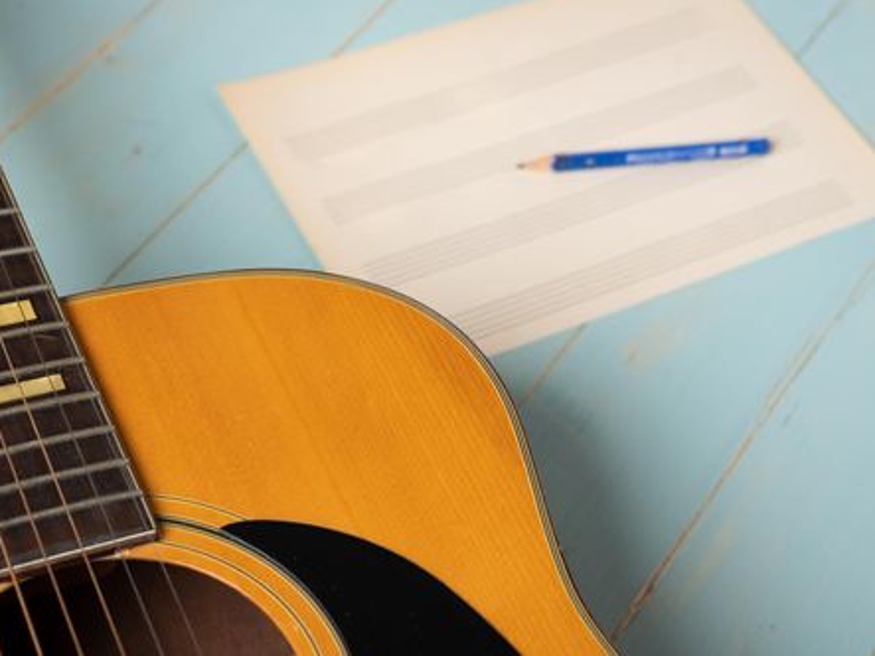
**Question:** Quick one: depth of the blue pencil? A rough figure will do.
**Answer:** About 1028 mm

**Question:** Check the length of the blue pencil. A rough figure will do.
**Answer:** About 135 mm

